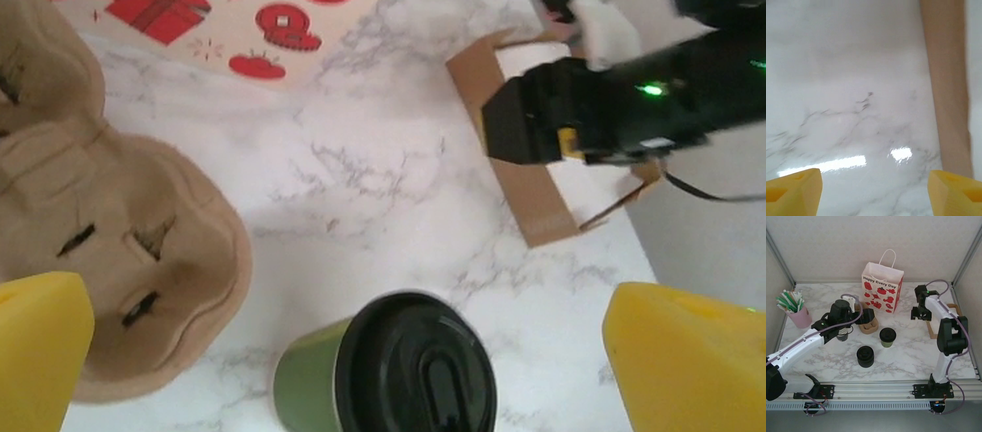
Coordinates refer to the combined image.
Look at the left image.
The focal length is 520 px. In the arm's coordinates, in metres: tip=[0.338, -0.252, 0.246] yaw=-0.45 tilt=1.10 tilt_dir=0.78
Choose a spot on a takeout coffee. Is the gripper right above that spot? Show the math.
Takeout coffee: pixel (405, 388)
Going straight down, the gripper lands at: (140, 363)
Offset right in the picture ≈ 0.102 m
Offset up in the picture ≈ -0.007 m
Picture right, in the arm's axes = (cos(yaw), sin(yaw)) = (cos(-0.45), sin(-0.45)) = (0.900, -0.435)
Picture up, in the arm's axes = (-sin(yaw), cos(yaw)) = (0.435, 0.900)
Move = offset right * picture right + offset up * picture up = 0.102 * (0.900, -0.435) + (-0.007) * (0.435, 0.900) = (0.089, -0.051) m
New position = tip + move = (0.338, -0.252) + (0.089, -0.051) = (0.427, -0.303) m
Length of the move = sqrt(0.089^2 + (-0.051)^2) = 0.103 m
Lined up (within 0.02 m)? 0.103 >= 0.02, so no
